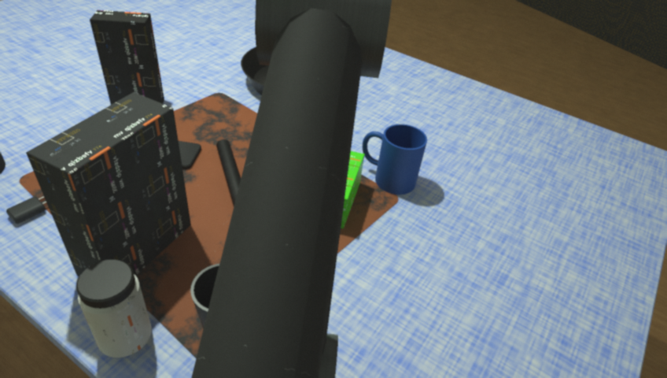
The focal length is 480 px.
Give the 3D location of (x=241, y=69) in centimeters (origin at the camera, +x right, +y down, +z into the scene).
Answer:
(-21.3, -27.5, 111.2)

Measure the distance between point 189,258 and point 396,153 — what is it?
354mm

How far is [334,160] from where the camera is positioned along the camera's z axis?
24.2cm

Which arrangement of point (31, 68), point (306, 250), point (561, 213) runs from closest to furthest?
1. point (306, 250)
2. point (561, 213)
3. point (31, 68)

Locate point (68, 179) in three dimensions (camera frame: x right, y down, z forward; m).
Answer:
(-0.275, -0.010, 0.499)

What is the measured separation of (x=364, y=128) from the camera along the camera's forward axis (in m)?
0.974

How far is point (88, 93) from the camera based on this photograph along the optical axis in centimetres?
98.2

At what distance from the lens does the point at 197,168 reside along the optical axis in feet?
2.734

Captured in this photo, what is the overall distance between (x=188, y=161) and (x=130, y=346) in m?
0.359

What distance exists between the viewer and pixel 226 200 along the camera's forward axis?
78.1 cm

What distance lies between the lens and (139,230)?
0.626 meters

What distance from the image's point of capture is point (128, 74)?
902 millimetres

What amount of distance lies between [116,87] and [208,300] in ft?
1.790

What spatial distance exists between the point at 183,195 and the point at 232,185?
10.2 cm

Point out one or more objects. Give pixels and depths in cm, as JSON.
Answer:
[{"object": "charger", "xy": [27, 209], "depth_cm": 70.7}, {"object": "jar", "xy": [114, 308], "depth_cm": 50.8}, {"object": "box", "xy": [116, 183], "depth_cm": 55.6}]

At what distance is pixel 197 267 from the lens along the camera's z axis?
0.675m

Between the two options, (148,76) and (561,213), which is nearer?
(561,213)

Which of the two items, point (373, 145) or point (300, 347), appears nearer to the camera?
point (300, 347)
